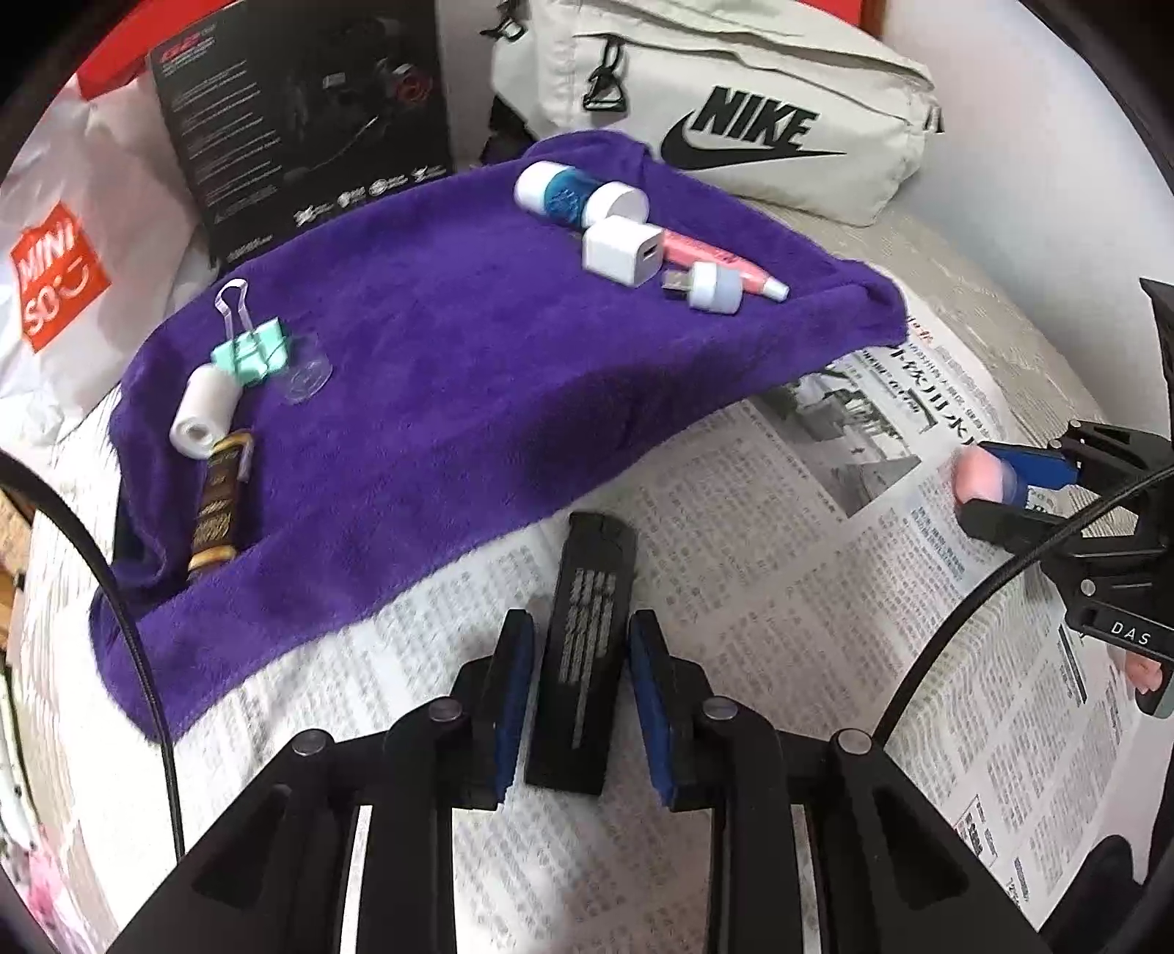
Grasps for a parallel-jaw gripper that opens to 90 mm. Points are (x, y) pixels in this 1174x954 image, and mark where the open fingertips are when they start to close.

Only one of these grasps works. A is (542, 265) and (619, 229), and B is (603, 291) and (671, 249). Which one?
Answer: B

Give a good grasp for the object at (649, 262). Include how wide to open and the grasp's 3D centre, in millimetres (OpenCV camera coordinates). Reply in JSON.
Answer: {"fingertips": [[561, 250], [680, 284]], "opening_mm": 64, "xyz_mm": [19, -119, 195]}

